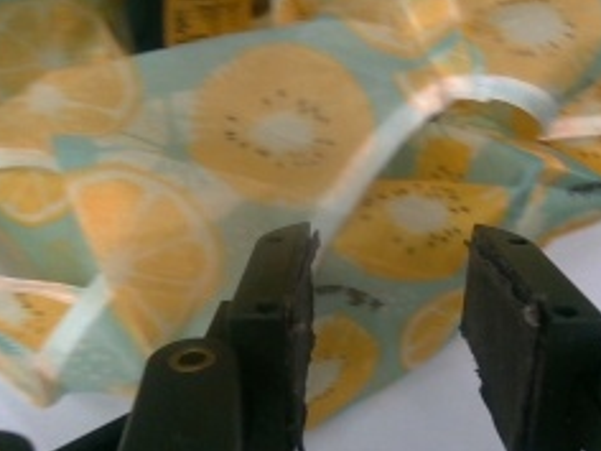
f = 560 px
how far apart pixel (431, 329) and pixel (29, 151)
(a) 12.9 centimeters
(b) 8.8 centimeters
(a)
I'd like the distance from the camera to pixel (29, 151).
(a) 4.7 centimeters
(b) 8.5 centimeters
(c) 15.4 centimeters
(c)
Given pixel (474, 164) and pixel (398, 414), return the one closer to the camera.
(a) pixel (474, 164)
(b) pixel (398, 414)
(a)
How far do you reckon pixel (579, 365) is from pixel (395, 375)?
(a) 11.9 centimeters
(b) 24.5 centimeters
(a)
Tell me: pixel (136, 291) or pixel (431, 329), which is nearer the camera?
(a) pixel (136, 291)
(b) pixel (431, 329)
(a)
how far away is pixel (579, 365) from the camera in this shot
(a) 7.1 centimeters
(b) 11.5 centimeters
(a)
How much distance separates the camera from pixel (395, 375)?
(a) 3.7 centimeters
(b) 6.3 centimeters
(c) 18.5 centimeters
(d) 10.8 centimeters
(c)
